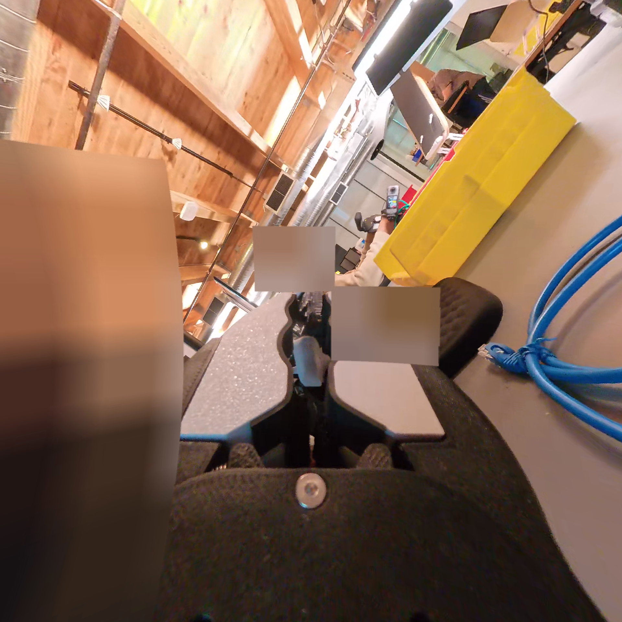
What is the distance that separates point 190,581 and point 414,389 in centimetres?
6.3

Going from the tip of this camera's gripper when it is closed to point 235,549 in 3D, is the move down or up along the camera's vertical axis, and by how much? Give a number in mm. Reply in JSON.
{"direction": "down", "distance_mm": 47}

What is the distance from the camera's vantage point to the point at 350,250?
422.8cm

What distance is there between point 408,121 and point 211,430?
1486mm

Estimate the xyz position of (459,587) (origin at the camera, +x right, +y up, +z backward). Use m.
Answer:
(0.022, -0.042, -0.039)

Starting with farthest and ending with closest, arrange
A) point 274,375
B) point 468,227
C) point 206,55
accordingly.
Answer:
1. point 206,55
2. point 468,227
3. point 274,375

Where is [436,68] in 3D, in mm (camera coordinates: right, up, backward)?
(2404, 4643, -4997)

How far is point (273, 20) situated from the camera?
315.9 centimetres

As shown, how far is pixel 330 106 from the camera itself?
4310 millimetres

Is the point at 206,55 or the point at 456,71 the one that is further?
the point at 456,71

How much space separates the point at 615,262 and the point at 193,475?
242 millimetres

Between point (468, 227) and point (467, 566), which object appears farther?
point (468, 227)

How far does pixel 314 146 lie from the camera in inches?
174.25

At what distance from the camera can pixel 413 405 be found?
71mm

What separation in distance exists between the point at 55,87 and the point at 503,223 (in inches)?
121.44

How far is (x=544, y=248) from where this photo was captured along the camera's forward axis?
230 millimetres

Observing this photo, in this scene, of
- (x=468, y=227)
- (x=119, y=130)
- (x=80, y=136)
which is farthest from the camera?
(x=119, y=130)

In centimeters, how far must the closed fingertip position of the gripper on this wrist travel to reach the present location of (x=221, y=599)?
11.9

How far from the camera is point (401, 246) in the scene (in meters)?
0.372

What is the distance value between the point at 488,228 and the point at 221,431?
1.420 ft

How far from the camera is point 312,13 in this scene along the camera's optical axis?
3656 millimetres

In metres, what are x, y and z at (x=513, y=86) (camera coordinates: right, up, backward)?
(0.259, 0.287, -0.333)

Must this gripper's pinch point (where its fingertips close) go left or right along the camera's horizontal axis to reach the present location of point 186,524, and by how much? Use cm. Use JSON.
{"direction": "left", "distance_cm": 2.1}

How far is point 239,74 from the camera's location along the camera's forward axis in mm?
3238

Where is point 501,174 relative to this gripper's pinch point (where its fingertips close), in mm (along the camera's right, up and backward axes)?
(258, 177, -208)

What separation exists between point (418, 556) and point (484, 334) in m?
0.222

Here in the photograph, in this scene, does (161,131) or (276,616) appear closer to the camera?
(276,616)
